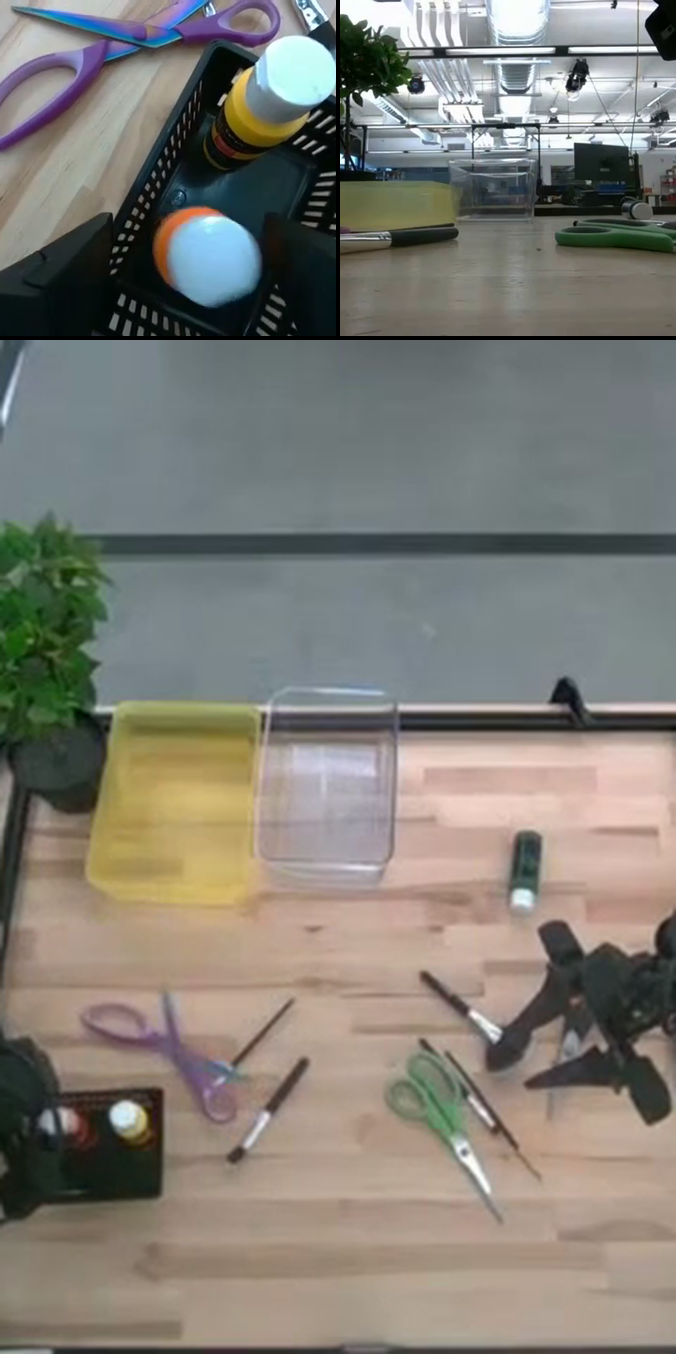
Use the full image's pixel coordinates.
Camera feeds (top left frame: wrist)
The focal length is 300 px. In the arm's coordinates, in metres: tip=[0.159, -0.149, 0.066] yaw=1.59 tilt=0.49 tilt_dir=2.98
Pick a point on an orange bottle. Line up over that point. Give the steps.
Orange bottle: pixel (206, 257)
Spot straight below the gripper: (189, 223)
Error right in the picture ≈ 0.001 m
Error up in the picture ≈ -0.009 m
Picture right, in the arm's axes = (cos(yaw), sin(yaw)) = (cos(1.59), sin(1.59)) = (-0.019, 1.000)
Picture up, in the arm's axes = (-sin(yaw), cos(yaw)) = (-1.000, -0.019)
Move = error right * picture right + error up * picture up = 0.001 * (-0.019, 1.000) + (-0.009) * (-1.000, -0.019) = (0.009, 0.001) m
Goal = tip + move = (0.159, -0.149) + (0.009, 0.001) = (0.168, -0.148) m
Distance to move = sqrt(0.009^2 + 0.001^2) = 0.009 m
Lined up to begin with (within 0.02 m)? 0.009 < 0.02, so yes
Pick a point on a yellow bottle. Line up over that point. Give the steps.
Yellow bottle: pixel (266, 103)
Spot straight below the gripper: (189, 223)
Error right in the picture ≈ 0.026 m
Error up in the picture ≈ 0.042 m
Picture right, in the arm's axes = (cos(yaw), sin(yaw)) = (cos(1.59), sin(1.59)) = (-0.019, 1.000)
Picture up, in the arm's axes = (-sin(yaw), cos(yaw)) = (-1.000, -0.019)
Move = error right * picture right + error up * picture up = 0.026 * (-0.019, 1.000) + 0.042 * (-1.000, -0.019) = (-0.042, 0.025) m
Goal = tip + move = (0.159, -0.149) + (-0.042, 0.025) = (0.117, -0.124) m
Distance to move = sqrt((-0.042)^2 + 0.025^2) = 0.049 m
Lined up to begin with (within 0.02 m)? 0.049 >= 0.02, so no
